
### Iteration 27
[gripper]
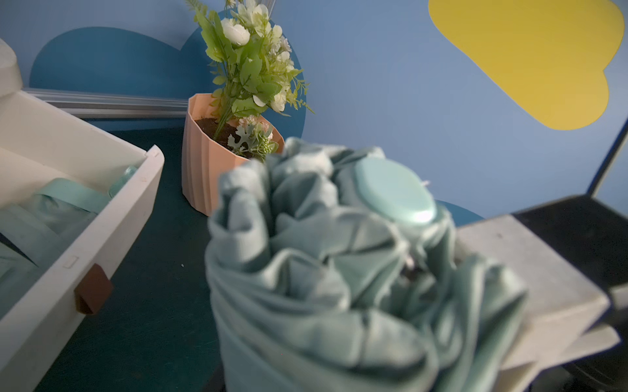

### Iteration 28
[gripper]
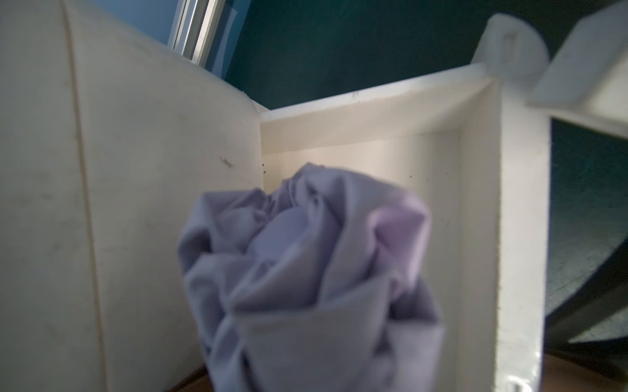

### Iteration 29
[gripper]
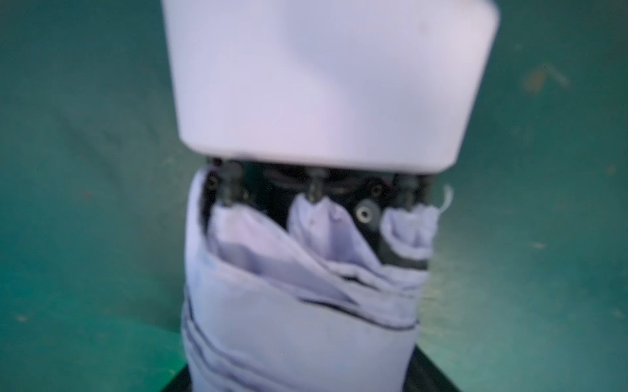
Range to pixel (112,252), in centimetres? 8.2
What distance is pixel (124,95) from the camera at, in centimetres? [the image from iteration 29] 6.1
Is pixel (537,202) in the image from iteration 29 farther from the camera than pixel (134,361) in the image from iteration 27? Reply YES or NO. NO.
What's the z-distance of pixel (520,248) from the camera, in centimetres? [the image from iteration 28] 8.6
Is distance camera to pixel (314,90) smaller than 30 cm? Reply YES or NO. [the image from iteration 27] NO.
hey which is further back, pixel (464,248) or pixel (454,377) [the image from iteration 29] pixel (454,377)
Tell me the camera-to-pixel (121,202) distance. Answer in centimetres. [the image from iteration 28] 6.7
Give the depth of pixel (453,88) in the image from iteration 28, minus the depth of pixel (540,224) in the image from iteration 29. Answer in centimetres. 2.4
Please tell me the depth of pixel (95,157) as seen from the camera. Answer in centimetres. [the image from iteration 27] 21.9
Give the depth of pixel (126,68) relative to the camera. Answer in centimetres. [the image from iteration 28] 7.0
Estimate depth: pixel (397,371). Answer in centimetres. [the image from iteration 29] 6.1
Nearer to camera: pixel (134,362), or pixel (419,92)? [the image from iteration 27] pixel (134,362)
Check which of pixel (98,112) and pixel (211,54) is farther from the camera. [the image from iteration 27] pixel (98,112)
